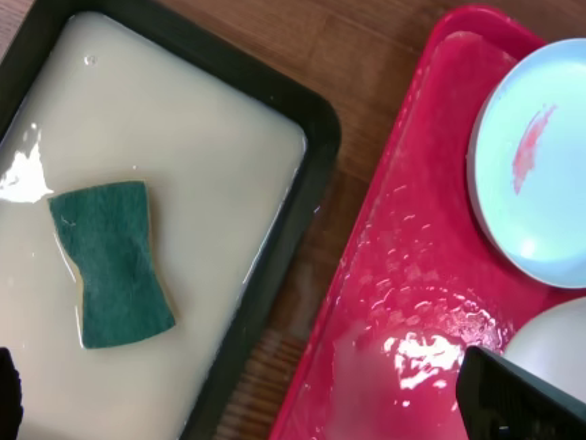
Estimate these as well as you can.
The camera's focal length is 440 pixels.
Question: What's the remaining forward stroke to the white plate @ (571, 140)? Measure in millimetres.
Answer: 274 millimetres

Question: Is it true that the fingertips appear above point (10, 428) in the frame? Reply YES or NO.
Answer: YES

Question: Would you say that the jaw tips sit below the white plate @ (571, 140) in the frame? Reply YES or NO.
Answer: YES

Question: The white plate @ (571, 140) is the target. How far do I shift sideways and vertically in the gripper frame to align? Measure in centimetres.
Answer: right: 27.0 centimetres, then down: 2.9 centimetres

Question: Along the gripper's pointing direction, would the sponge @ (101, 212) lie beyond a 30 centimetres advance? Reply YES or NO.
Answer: NO

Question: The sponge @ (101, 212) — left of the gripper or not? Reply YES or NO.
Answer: YES

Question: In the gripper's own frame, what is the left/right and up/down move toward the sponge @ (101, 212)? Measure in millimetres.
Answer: left: 77 millimetres, then down: 35 millimetres

